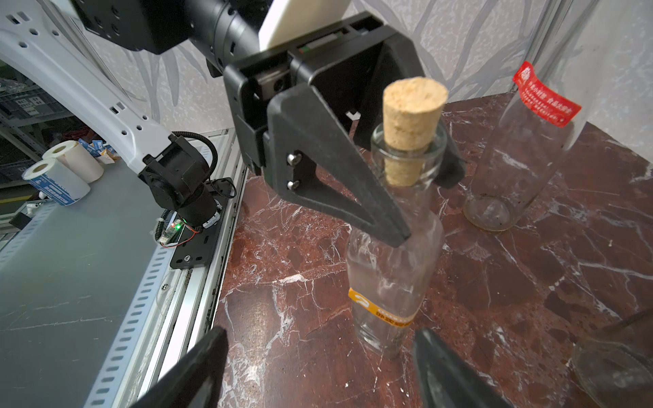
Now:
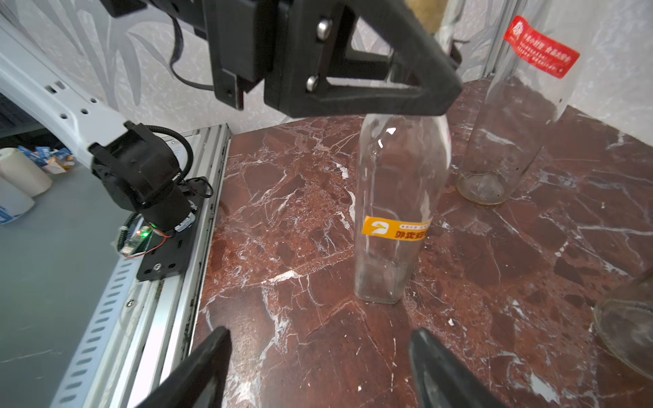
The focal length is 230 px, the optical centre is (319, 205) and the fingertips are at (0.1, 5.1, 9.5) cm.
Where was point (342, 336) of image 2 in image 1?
[337, 338]
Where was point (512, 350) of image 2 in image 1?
[488, 372]
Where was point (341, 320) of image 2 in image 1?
[338, 324]
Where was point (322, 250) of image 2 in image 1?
[328, 258]
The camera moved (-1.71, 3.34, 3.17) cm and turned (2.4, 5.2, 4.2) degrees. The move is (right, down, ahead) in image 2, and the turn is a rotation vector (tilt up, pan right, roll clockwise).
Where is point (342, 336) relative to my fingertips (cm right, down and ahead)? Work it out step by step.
In image 1: (337, 338)
Lens distortion: small, but non-square pixels can throw off triangulation
Estimated depth ≈ 24.9 cm
Right of the camera ≈ 2.6 cm
Down from the camera ≈ 13.2 cm
Offset = (right, down, depth) - fingertips = (2.6, 13.2, 24.9) - (0.1, 5.1, 9.5) = (2.5, 8.1, 15.4) cm
Between the fingers? no
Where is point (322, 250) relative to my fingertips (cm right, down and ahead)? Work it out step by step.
In image 1: (328, 258)
Lens distortion: small
With the camera's turn undone = (328, 258) rotated by (-2.4, -5.2, -4.2) degrees = (311, 268)
Parallax in y = 268 - 250 = 18 px
Pixels from centre = 268 - 205 = 63 px
Depth = (focal length × move down - pixels from centre × move ahead) / parallax = (230 × 3.34 - 63 × 3.17) / 18 = (768.2 - 199.71) / 18 = 568.49 / 18 = 31.6 cm
Right of the camera ≈ 0.4 cm
Down from the camera ≈ 5.7 cm
Offset = (right, down, depth) - fingertips = (0.4, 5.7, 31.6) - (0.1, 5.1, 9.5) = (0.3, 0.6, 22.1) cm
Between the fingers? no
